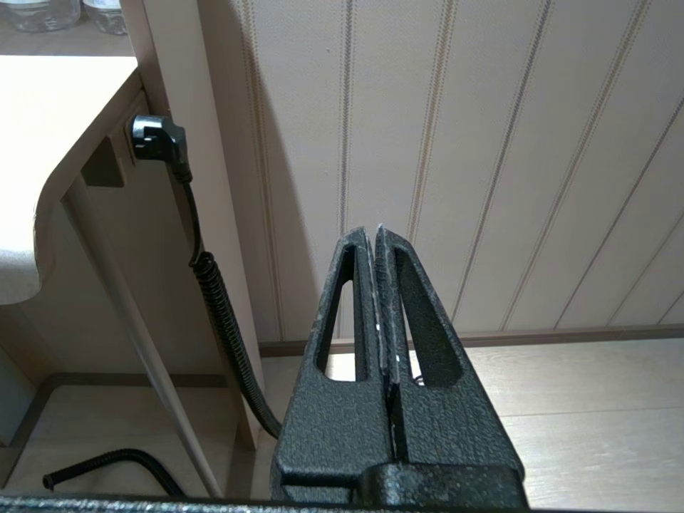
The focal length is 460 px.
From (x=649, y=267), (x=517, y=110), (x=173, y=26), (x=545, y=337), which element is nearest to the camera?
(x=173, y=26)

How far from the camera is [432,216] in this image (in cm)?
72.4

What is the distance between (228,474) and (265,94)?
26.53 inches

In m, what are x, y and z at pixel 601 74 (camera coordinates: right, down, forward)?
(0.321, -0.225, 0.568)

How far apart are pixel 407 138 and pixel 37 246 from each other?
0.471 m

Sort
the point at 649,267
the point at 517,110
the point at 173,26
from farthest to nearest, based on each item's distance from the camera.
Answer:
the point at 649,267 → the point at 517,110 → the point at 173,26

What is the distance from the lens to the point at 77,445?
0.881 meters

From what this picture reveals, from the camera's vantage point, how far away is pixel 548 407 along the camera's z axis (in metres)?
0.942

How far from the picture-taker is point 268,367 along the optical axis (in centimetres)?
94.4

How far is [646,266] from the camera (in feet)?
2.812

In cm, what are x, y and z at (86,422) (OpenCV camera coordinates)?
(-51.6, 33.5, 91.1)

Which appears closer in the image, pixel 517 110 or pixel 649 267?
pixel 517 110

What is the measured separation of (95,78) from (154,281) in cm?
50.0

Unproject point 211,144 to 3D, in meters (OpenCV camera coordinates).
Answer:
(-0.148, -0.128, 0.520)

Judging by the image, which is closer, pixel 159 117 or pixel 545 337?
pixel 159 117

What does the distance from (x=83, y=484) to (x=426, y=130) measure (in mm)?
880

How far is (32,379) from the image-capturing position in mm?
933

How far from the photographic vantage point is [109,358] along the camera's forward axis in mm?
955

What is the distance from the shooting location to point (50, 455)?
2.842 ft

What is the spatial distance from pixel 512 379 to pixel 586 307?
213 mm

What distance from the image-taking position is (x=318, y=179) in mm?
651

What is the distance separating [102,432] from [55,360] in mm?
177

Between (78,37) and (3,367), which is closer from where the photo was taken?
(78,37)
